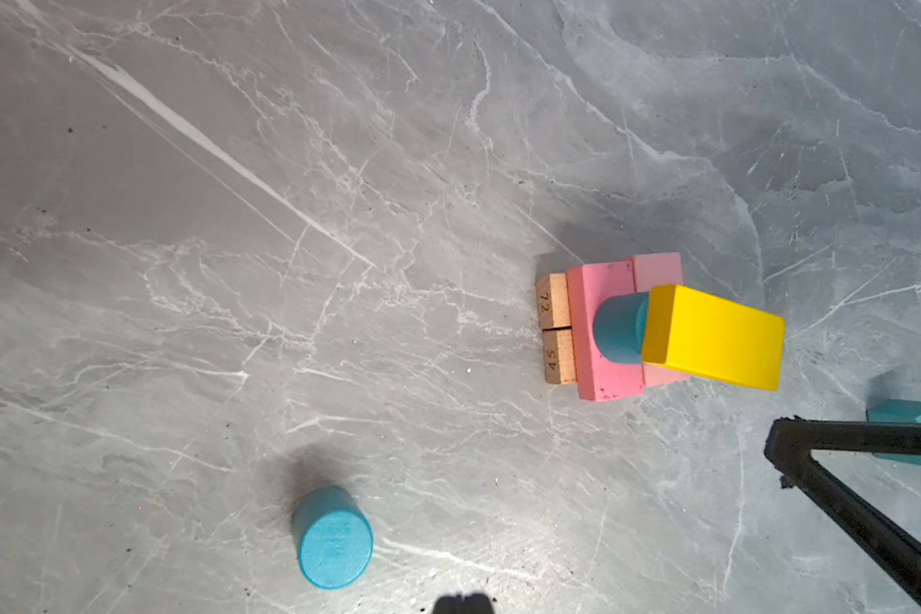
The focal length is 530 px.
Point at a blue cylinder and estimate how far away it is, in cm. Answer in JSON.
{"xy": [333, 534], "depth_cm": 20.0}
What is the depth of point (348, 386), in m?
0.234
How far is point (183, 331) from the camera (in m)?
0.211
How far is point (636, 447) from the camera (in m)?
0.287
